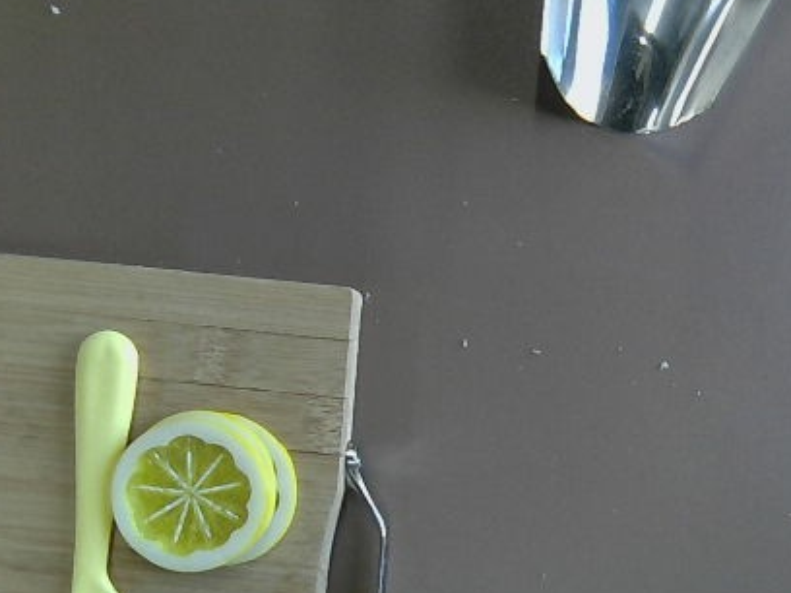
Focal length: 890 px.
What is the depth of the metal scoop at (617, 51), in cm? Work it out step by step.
True size ≈ 7.6 cm
Endpoints: (541, 51), (743, 51)
Size in the image = 743 - 541 = 202 px
Distance from the camera = focal length × true size / size in the image = 890 × 7.6 / 202 = 33.5 cm
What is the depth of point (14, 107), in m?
0.35
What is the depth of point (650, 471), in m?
0.36
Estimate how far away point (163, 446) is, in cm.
33.2
